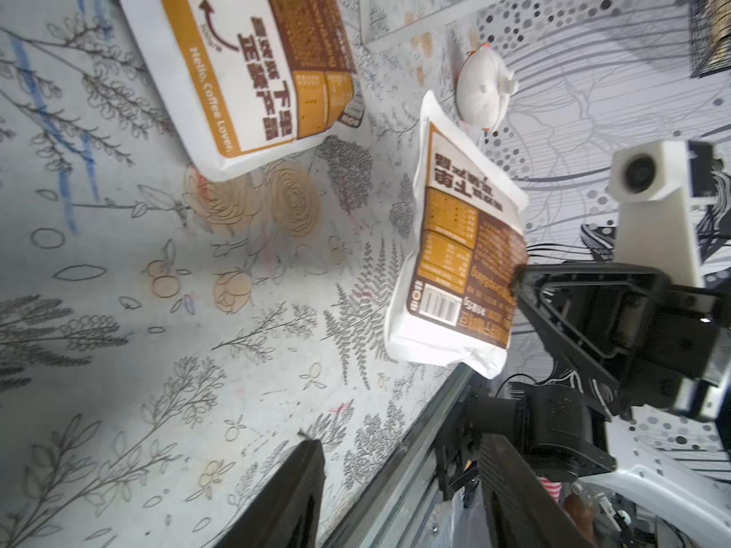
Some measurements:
- Tell me: pixel (226, 93) or pixel (574, 334), which is nearer the camera?
= pixel (226, 93)
- Tell me: pixel (267, 415) or pixel (420, 276), which is nearer the camera?
= pixel (420, 276)
- Tell me: pixel (326, 322) or pixel (263, 445), which is nearer the camera?
= pixel (263, 445)
- Depth of pixel (391, 494) from the viewer, in inches?
= 9.5
- Distance from pixel (420, 276) to pixel (391, 494), in inches?
= 8.0
